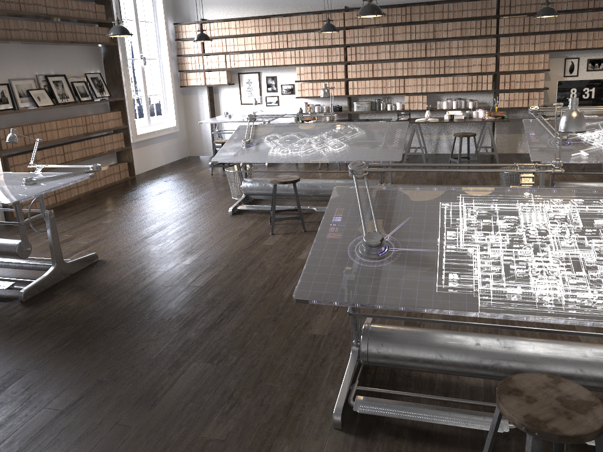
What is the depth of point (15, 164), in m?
6.22
